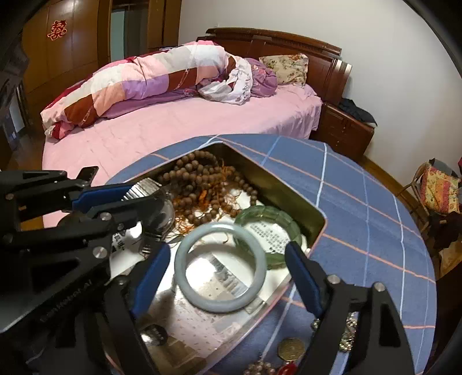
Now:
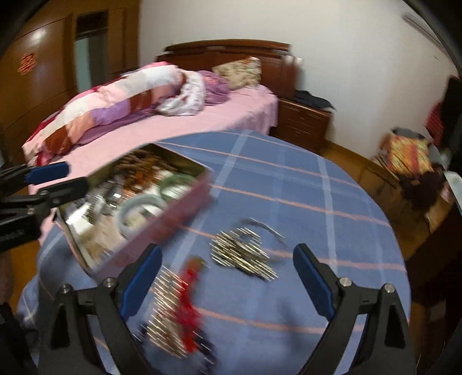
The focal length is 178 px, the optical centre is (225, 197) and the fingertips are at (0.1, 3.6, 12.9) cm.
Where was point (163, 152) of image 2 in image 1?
[239, 160]
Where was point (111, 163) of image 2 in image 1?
[158, 166]
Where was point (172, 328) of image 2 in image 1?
out of view
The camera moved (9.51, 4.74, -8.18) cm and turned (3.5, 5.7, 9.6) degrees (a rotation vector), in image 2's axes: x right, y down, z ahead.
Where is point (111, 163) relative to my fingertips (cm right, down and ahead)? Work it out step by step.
In image 1: (158, 166)
Lens distortion: too large to triangulate
Estimated depth ≈ 23.1 cm
Right of the camera ≈ -17.8 cm
Down from the camera ≈ -5.3 cm
Offset = (right, down, depth) − fingertips = (-17.8, -5.3, 23.1) − (0.1, 3.6, 12.9) = (-17.9, -8.9, 10.2) cm
Between the fingers? no
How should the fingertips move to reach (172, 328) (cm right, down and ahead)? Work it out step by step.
In image 1: out of view, so can't triangulate
Estimated depth ≈ 11.5 cm
Right of the camera ≈ -4.5 cm
Down from the camera ≈ 11.2 cm
Offset = (right, down, depth) − fingertips = (-4.5, 11.2, 11.5) − (0.1, 3.6, 12.9) = (-4.6, 7.6, -1.4) cm
Between the fingers? no
